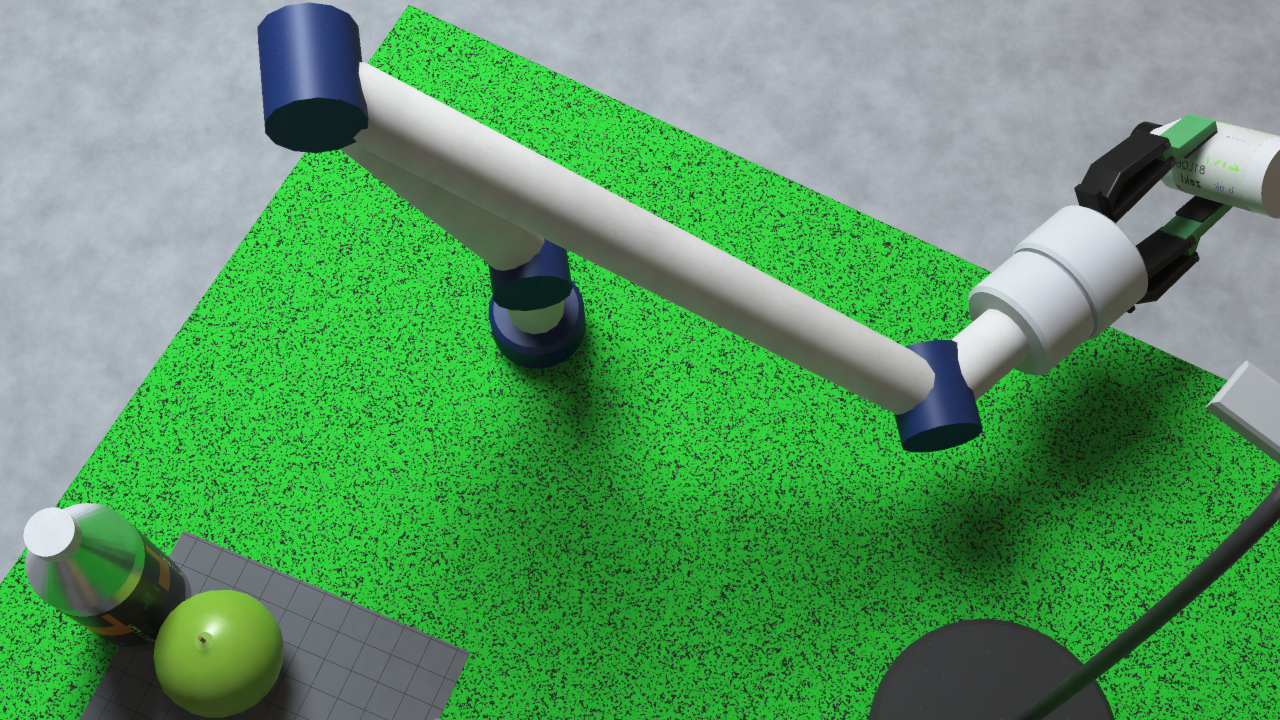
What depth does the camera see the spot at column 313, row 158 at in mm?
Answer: It's roughly 1207 mm from the lens.
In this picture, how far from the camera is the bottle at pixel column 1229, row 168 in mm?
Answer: Depth: 1029 mm.
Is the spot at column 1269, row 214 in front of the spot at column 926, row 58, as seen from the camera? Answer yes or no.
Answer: yes
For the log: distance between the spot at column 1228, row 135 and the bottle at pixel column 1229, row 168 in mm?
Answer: Around 27 mm, point to point.
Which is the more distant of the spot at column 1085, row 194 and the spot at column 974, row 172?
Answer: The spot at column 974, row 172 is more distant.
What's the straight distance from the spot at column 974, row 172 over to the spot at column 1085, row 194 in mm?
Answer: It comes to 1155 mm.
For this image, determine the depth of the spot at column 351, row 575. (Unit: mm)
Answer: 1080 mm or so.
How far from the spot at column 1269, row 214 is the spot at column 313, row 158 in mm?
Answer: My estimate is 707 mm.
